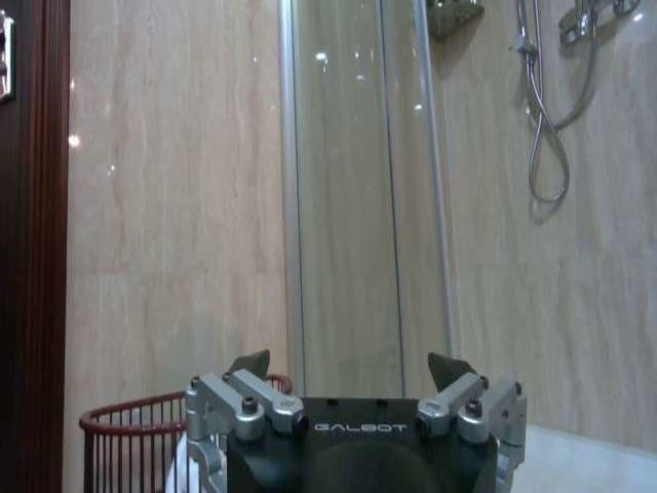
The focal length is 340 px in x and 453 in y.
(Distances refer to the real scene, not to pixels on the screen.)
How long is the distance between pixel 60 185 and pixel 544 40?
60.35 inches

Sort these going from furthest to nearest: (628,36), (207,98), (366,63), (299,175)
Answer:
(628,36) → (299,175) → (207,98) → (366,63)

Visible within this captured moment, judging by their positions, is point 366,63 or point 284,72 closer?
point 366,63

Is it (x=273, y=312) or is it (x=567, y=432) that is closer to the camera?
(x=273, y=312)

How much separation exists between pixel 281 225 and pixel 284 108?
26.0 cm

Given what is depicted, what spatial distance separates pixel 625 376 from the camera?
100.8 cm

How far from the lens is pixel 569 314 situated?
1128mm

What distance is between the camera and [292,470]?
0.113 m

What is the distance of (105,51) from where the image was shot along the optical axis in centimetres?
73.8

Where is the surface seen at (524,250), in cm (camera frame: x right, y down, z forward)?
(72.1, 0.0, 124.9)

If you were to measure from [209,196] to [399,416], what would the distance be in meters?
0.799

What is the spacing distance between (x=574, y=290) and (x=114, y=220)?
136.7 centimetres

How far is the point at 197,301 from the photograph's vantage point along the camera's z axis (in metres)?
0.794

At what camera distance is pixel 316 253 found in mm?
890

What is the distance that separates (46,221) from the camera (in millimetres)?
639

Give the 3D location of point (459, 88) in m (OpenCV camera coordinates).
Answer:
(0.567, -0.543, 1.486)

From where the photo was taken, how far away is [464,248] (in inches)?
56.14

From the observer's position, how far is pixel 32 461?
0.598m

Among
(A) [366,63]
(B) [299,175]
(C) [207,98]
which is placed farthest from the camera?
(B) [299,175]

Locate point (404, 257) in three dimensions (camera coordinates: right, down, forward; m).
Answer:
(0.142, 0.011, 0.656)

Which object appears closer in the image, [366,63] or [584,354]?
[366,63]

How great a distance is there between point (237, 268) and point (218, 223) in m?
0.099

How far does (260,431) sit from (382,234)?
1.923 feet
